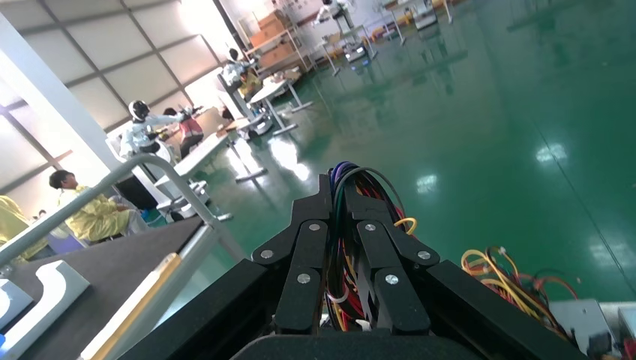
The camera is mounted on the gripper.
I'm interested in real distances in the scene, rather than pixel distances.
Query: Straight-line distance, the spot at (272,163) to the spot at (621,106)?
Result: It comes to 3.58m.
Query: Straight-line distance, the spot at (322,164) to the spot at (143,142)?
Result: It comes to 2.12m.
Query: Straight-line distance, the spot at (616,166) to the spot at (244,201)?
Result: It comes to 3.34m.
